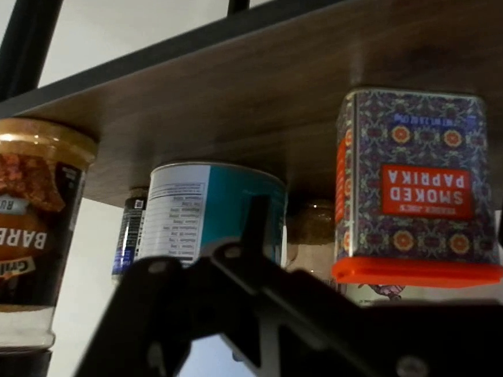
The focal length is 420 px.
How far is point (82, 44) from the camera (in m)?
1.01
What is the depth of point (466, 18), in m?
0.14
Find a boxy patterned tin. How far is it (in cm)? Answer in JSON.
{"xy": [412, 200], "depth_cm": 16.1}
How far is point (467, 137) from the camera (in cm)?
17.2
